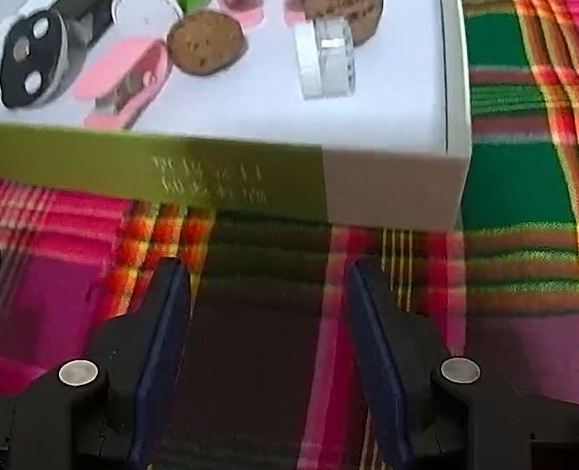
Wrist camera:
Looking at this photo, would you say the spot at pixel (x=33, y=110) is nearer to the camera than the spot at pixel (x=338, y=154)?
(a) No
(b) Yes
(a) No
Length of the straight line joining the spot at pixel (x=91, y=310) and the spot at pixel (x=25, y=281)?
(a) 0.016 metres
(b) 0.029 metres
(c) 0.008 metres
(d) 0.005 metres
(b) 0.029 metres
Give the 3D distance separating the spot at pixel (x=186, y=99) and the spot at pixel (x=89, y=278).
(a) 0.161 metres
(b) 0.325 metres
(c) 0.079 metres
(c) 0.079 metres
